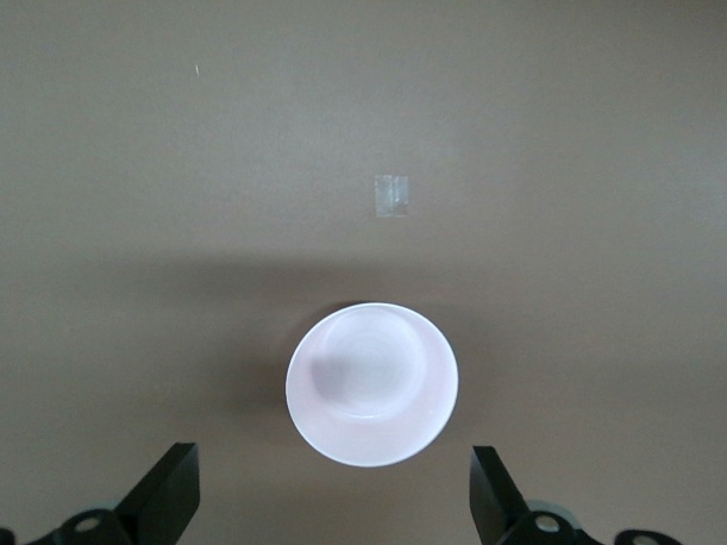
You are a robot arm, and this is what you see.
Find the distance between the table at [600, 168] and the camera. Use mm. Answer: 358 mm
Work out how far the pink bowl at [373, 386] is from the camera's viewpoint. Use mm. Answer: 365 mm
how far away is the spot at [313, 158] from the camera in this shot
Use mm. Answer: 336 mm
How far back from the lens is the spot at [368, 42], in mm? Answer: 328 mm
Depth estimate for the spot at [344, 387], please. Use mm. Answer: 362 mm
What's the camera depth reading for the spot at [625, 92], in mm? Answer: 352 mm
